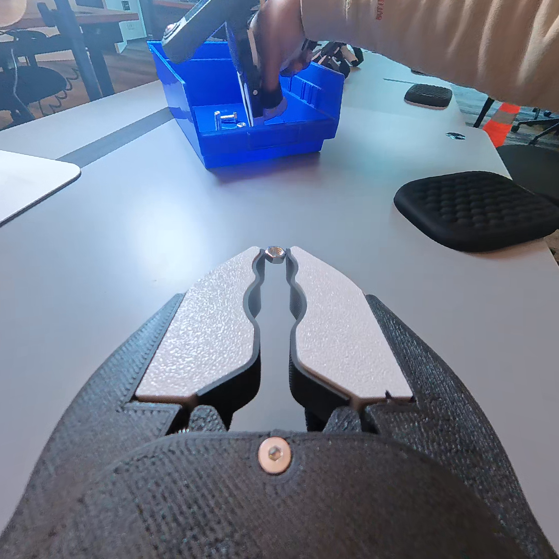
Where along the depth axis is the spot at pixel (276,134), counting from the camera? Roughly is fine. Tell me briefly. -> About 14 inches.
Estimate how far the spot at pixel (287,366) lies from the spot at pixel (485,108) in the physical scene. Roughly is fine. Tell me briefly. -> Best guess: 76 inches.
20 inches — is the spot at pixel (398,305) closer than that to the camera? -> Yes.
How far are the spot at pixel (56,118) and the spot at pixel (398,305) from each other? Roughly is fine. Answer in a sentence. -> It comes to 24 inches.
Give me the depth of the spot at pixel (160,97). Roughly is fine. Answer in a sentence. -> I'd say 22 inches.
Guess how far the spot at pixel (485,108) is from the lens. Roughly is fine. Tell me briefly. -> Maybe 56 inches.
